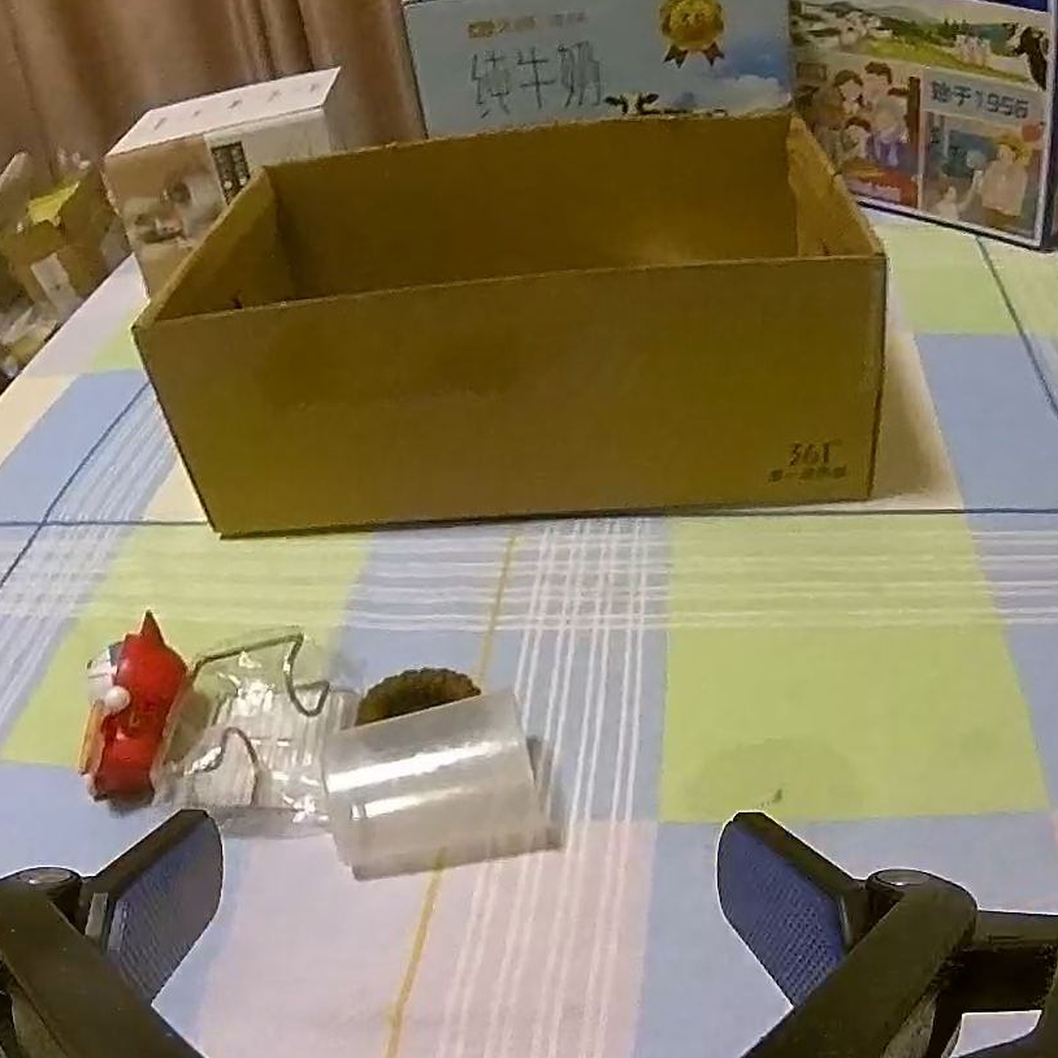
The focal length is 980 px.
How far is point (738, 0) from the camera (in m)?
0.56
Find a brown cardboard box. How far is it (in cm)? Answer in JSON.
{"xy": [642, 315], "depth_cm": 38.1}
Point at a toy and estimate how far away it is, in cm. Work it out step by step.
Pixel: (137, 679)
Edge pixels: (129, 799), (139, 629)
Apparent size = sqrt((139 - 129)**2 + (799 - 629)**2) = 170 px
Physical size ~ 6.8 cm
Distance = focal length * physical size / apparent size = 980 * 6.8 / 170 = 39.2 cm
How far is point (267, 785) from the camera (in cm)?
35.5
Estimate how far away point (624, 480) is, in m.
0.44
